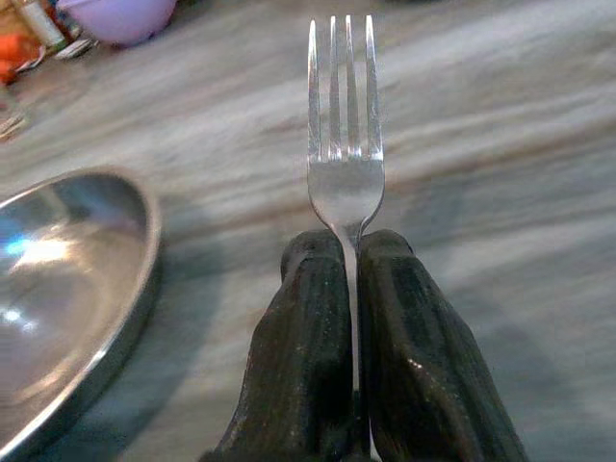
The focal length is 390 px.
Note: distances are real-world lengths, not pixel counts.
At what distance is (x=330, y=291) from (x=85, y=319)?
139 millimetres

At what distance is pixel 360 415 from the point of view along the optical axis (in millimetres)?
74

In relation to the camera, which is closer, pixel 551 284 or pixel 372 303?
pixel 372 303

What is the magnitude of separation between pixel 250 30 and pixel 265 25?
15 millimetres

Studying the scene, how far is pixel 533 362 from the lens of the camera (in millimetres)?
105

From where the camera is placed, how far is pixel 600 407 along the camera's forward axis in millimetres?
95

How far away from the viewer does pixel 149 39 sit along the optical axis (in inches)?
18.02

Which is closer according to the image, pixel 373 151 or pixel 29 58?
pixel 373 151

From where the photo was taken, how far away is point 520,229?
133 mm

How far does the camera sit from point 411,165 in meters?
0.172

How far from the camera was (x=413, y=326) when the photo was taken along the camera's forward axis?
0.063 meters

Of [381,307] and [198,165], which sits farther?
[198,165]

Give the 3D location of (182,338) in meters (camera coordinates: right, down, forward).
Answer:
(-0.047, 0.042, 0.146)

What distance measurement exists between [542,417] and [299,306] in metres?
0.074

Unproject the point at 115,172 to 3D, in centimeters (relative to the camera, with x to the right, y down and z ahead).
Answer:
(-9.1, -2.6, 18.5)

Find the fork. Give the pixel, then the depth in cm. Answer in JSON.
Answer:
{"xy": [346, 185], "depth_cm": 12.3}

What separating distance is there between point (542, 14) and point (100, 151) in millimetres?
302

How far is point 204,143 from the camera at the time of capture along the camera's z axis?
245 mm
